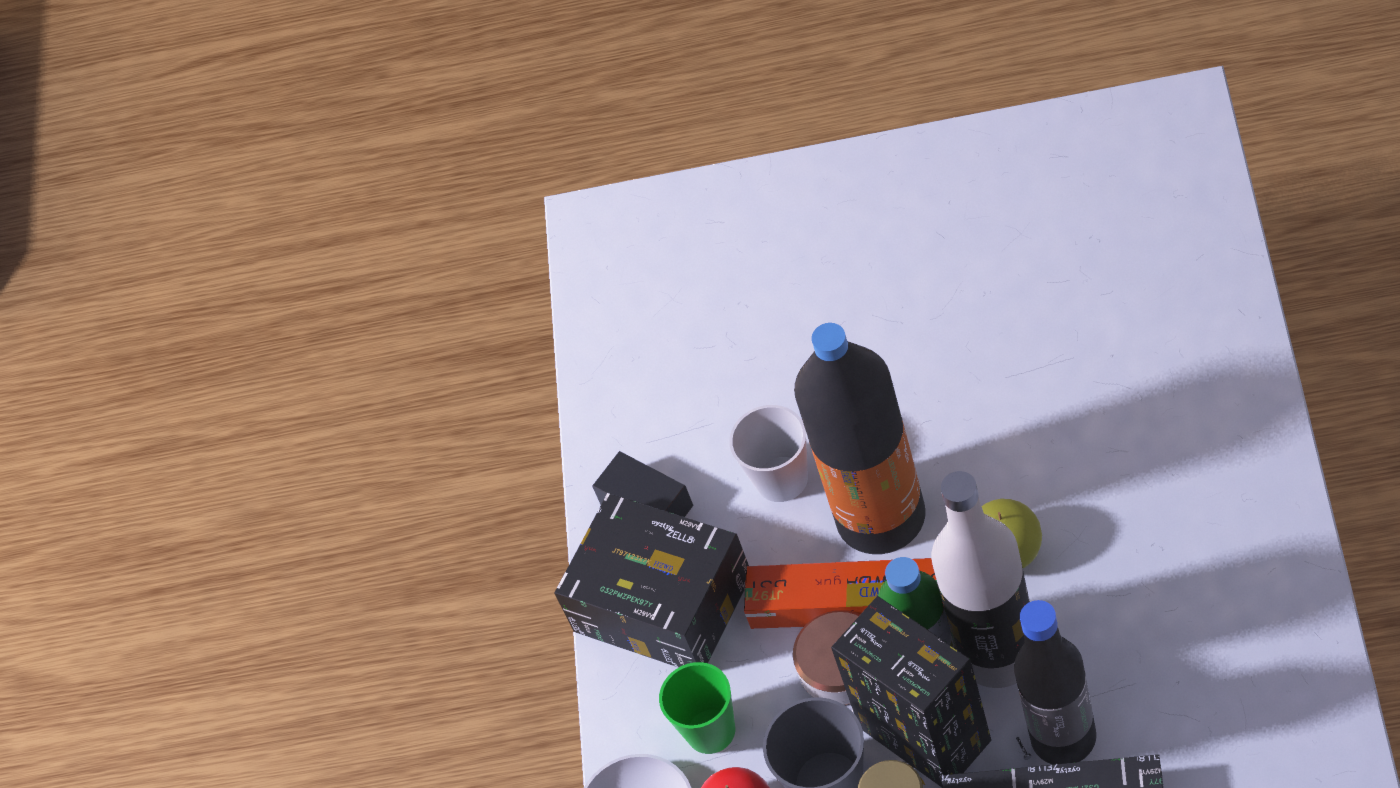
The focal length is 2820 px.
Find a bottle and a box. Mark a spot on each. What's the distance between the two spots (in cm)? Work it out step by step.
Bottle: pixel (980, 583), depth ~ 244.1 cm
Box: pixel (912, 691), depth ~ 243.2 cm
Gap in the image plane ~ 11.0 cm
Depth gap = 244.1 - 243.2 = 0.9 cm
Total distance = sqrt(gap in the image plane**2 + depth gap**2) = sqrt(11.0**2 + 0.9**2) = 11.0 cm
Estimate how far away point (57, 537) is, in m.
3.741
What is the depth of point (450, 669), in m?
3.511
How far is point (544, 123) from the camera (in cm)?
395.9
